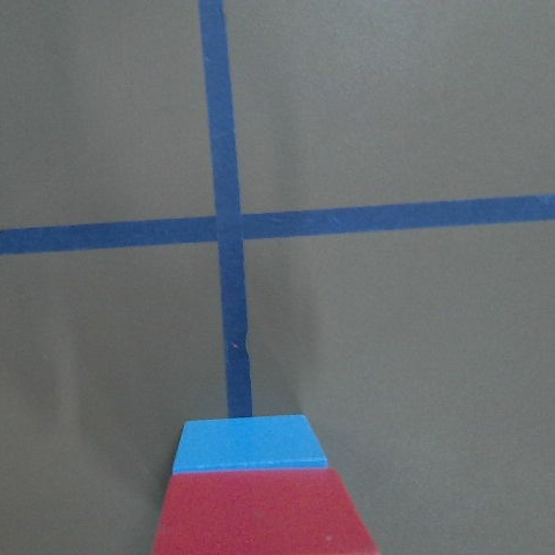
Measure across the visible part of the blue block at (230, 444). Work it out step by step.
True span ≈ 4.9 cm
Edges: (178, 446), (318, 441)
Span in pixels = √((318 - 178)² + (446 - 441)²) = 140 px
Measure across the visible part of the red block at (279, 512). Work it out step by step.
True span ≈ 5.2 cm
Edges: (163, 512), (356, 512)
Span in pixels = 356 - 163 = 193 px
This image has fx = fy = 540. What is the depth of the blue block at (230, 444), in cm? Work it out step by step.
Distance = focal length × true span / span in pixels = 540 × 4.9 / 140 = 18.9 cm
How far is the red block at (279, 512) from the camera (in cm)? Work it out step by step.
Distance = focal length × true span / span in pixels = 540 × 5.2 / 193 = 14.5 cm
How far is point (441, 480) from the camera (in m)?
0.219
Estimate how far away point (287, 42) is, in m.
0.211
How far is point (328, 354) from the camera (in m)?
0.217
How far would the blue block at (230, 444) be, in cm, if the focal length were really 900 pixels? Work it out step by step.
Distance = focal length × true span / span in pixels = 900 × 4.9 / 140 = 31.5 cm
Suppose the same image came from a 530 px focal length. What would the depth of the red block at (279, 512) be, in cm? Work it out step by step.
Distance = focal length × true span / span in pixels = 530 × 5.2 / 193 = 14.3 cm
